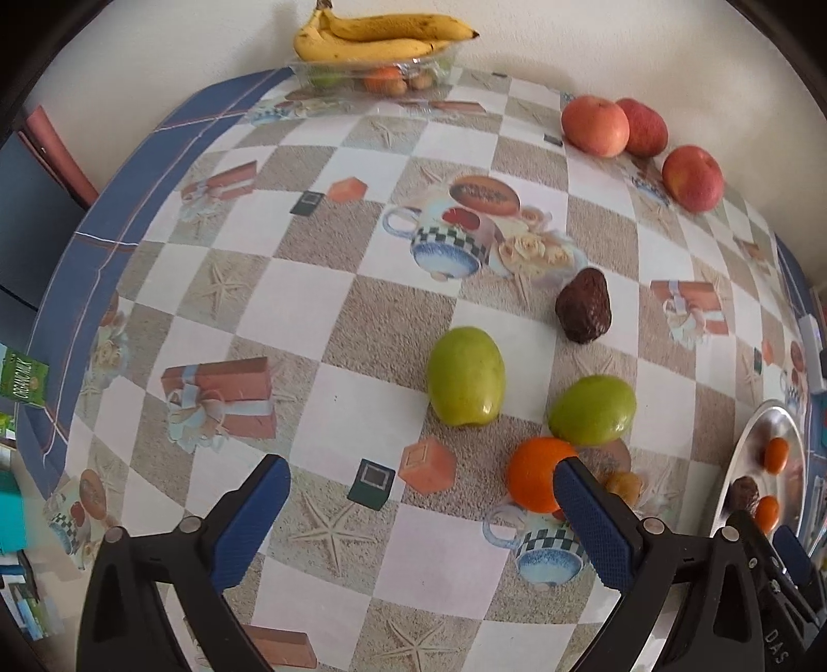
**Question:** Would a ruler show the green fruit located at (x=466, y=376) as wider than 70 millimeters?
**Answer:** No.

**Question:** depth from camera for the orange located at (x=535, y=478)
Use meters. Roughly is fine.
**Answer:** Roughly 0.13 meters.

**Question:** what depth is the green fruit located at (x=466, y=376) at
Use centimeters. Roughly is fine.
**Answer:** Roughly 14 centimeters.

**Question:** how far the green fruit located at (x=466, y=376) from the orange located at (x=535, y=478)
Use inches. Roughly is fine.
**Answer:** Roughly 2 inches.

